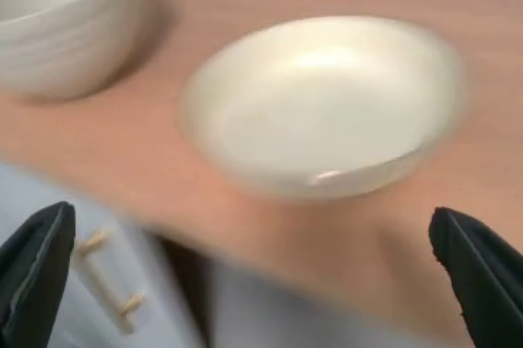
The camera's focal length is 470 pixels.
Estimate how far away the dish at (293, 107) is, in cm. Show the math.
Physical span ≈ 14.4 cm
Endpoints: (184, 107), (458, 107)
Span in the image = 458 - 184 = 274 px
Depth = focal length * physical span / span in the image = 470 * 14.4 / 274 = 24.7 cm
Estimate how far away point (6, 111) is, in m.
0.303
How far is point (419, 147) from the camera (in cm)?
22.9
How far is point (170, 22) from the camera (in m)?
0.381
